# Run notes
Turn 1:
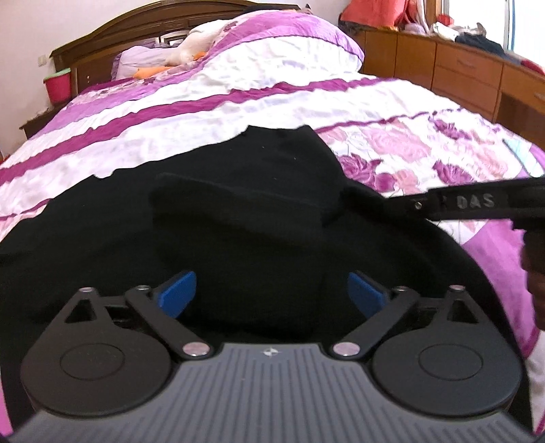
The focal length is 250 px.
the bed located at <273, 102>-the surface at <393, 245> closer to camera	surface at <393, 245>
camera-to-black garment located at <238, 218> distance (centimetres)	16.3
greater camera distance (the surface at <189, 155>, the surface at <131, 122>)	surface at <131, 122>
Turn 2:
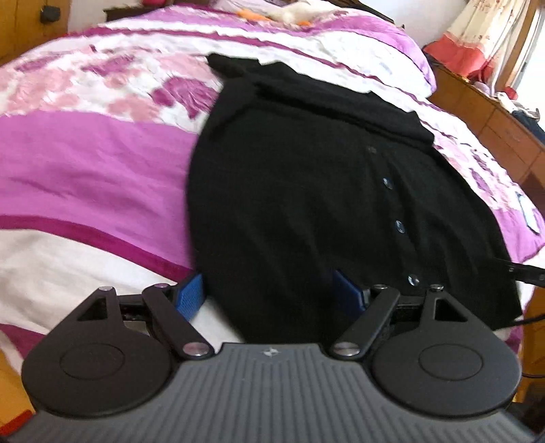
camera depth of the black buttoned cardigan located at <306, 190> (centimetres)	20.7
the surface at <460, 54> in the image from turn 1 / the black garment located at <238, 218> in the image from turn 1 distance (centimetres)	175.6
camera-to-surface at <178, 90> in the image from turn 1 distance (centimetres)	67.7
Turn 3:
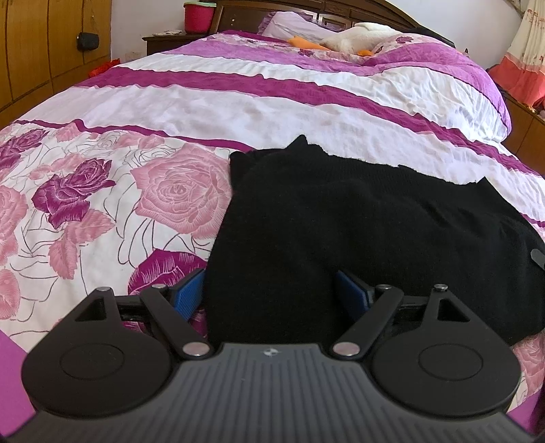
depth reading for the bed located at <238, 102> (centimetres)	37.4
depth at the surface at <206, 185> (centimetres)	21.8
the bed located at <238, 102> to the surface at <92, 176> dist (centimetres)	25.3
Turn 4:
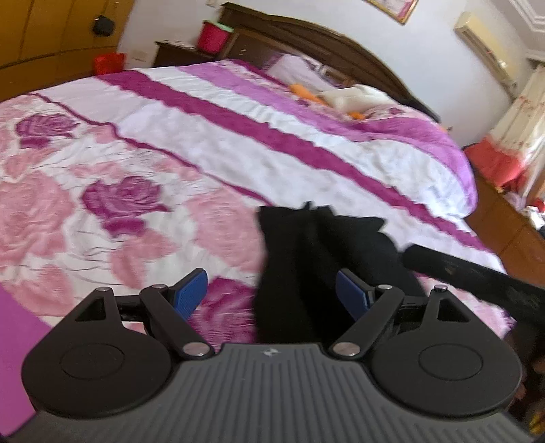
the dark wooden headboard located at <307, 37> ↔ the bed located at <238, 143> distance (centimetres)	178.5
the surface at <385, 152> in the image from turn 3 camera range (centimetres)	32.9
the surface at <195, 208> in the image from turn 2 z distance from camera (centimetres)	16.0
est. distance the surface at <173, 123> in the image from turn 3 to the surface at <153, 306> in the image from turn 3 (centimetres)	28.5
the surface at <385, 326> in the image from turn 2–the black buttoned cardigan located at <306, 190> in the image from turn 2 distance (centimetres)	14.6
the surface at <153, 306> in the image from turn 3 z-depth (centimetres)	7.9
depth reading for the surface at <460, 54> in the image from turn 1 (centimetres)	100.7
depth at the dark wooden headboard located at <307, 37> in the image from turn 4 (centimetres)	166.4
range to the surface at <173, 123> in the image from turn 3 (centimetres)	30.3
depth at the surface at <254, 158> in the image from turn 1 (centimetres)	31.6
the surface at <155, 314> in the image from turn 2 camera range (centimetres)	7.4
